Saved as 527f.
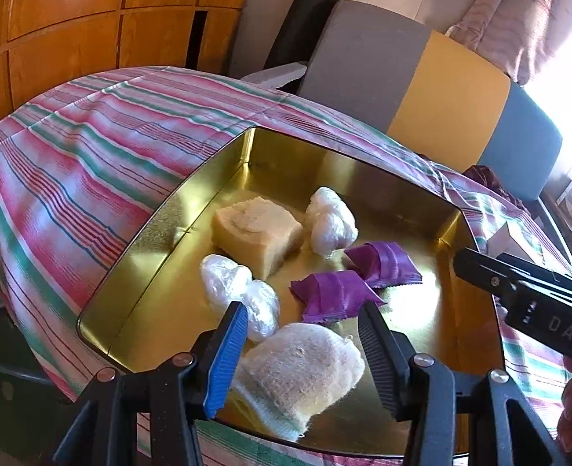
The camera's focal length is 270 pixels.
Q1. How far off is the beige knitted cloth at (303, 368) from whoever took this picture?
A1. 12.7 centimetres

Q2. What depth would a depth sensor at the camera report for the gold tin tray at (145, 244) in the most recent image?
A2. 16.3 centimetres

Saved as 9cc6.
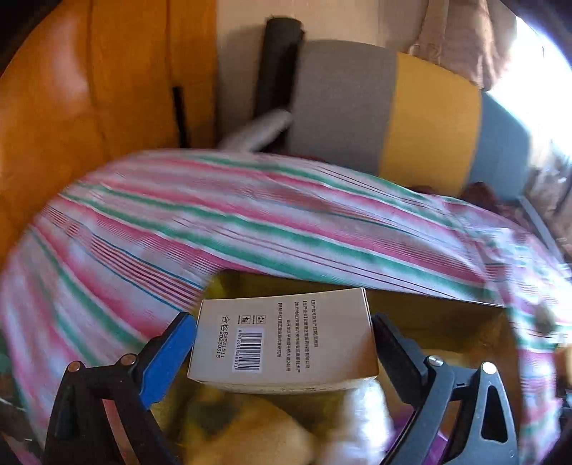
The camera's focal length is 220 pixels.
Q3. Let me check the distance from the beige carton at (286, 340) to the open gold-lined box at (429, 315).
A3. 13.3 centimetres

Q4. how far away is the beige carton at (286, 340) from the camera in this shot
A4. 9.7 centimetres

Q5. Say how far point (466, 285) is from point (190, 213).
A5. 36.6 centimetres

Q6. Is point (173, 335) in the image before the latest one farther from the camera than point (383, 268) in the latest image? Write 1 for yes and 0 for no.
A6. 0

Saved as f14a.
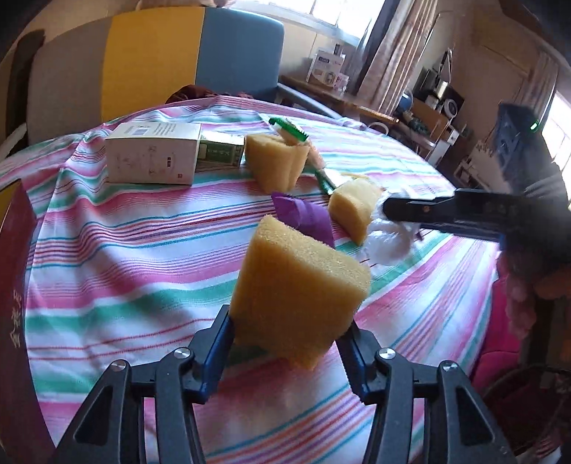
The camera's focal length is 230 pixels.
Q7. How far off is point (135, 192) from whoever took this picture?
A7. 18.0 centimetres

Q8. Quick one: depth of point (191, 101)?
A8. 39.9 centimetres

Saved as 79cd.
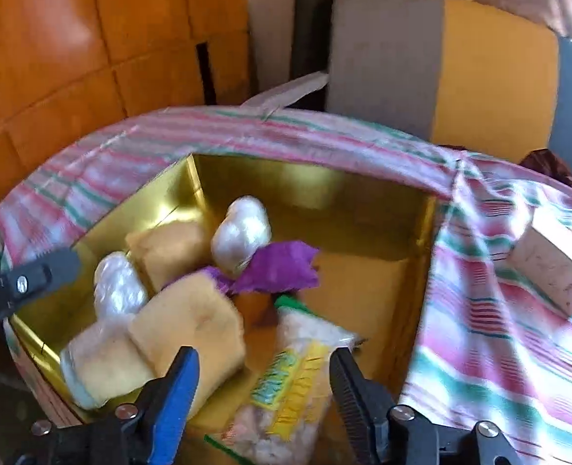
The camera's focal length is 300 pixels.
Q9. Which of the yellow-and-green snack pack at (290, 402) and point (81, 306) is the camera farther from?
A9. point (81, 306)

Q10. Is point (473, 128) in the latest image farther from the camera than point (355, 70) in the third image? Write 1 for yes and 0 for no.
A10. 0

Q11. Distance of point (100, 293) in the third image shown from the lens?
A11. 11.0 centimetres

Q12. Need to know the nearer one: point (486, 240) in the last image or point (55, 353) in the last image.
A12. point (55, 353) in the last image

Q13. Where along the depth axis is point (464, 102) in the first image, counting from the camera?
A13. 74.6 centimetres

